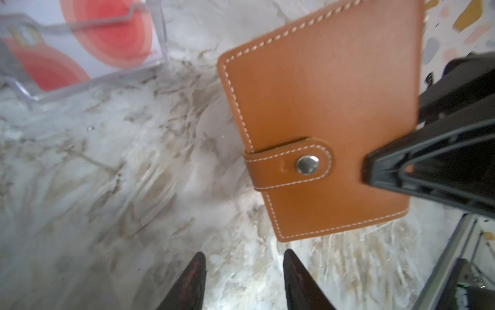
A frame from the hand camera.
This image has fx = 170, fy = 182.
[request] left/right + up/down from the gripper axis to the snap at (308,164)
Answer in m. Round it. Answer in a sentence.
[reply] The alignment correction needed for the snap at (308,164) in gripper coordinates is 0.03 m to the right and 0.05 m up.
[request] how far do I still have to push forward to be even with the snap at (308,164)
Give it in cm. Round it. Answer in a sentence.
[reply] The gripper's remaining advance to be level with the snap at (308,164) is 1 cm.
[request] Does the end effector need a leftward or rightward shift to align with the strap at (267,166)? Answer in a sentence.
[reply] From the hand's current position, the strap at (267,166) is to the right.
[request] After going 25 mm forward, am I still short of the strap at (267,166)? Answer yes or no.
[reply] no
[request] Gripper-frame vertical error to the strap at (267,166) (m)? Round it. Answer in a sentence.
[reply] The up/down offset of the strap at (267,166) from the tool axis, in the gripper frame, is 0.05 m up.
